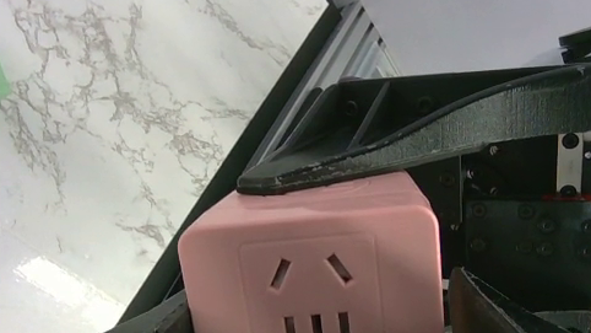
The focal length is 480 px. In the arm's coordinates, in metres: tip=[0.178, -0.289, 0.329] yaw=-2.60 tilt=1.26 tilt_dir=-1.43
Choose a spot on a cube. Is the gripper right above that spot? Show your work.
Cube: at (316, 315)
Going straight down, the gripper lands at: (8, 298)
Error right in the picture ≈ -0.031 m (as if seen from straight overhead; perspective puts the point's pixel right of the landing spot)
Error up in the picture ≈ -0.011 m
Picture right, in the arm's axes = (cos(yaw), sin(yaw)) = (cos(-2.60), sin(-2.60)) = (-0.857, -0.516)
Picture up, in the arm's axes = (-sin(yaw), cos(yaw)) = (0.516, -0.857)
Move = error right × picture right + error up × picture up = -0.031 × (-0.857, -0.516) + (-0.011) × (0.516, -0.857) = (0.021, 0.025) m
Target = tip + move = (0.178, -0.289) + (0.021, 0.025) = (0.199, -0.264) m
Distance to move = √(0.021² + 0.025²) = 0.033 m
Lined up (within 0.02 m)? 0.033 ≥ 0.02, so no
